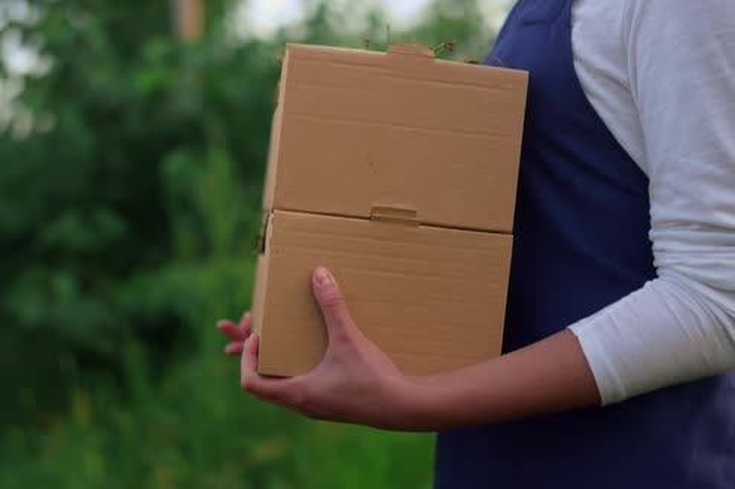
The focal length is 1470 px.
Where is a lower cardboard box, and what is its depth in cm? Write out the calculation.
Position in the image: (381, 290)
Opposite edges: (256, 287), (503, 296)
Span in pixels = √((503 - 256)² + (296 - 287)²) = 247 px
Actual span ≈ 20.4 cm
Distance from the camera = focal length × actual span / span in pixels = 1470 × 20.4 / 247 = 121.4 cm
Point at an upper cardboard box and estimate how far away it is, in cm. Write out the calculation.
Position in the image: (398, 137)
Opposite edges: (275, 125), (520, 149)
Span in pixels = √((520 - 275)² + (149 - 125)²) = 246 px
Actual span ≈ 20.2 cm
Distance from the camera = focal length × actual span / span in pixels = 1470 × 20.2 / 246 = 120.7 cm
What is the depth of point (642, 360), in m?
1.103
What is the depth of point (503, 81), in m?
1.205
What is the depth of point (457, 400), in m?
1.143
